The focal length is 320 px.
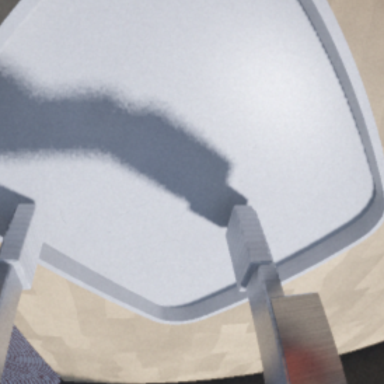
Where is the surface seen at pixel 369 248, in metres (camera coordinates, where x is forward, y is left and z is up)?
(0.171, -0.109, -0.034)

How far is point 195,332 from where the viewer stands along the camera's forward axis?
0.701ft

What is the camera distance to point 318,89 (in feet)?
0.303

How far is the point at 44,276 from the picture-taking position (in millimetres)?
145

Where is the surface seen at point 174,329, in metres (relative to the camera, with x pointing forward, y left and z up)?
(0.205, 0.009, -0.095)

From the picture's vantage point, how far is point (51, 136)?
0.089 metres

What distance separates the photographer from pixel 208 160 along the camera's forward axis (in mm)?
105

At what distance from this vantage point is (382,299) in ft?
0.790

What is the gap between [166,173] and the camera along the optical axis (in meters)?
0.106

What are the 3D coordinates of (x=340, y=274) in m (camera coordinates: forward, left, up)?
(0.186, -0.097, -0.052)

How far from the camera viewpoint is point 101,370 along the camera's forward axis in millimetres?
268

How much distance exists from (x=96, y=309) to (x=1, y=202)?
0.318 feet

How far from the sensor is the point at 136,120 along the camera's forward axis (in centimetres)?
9.1
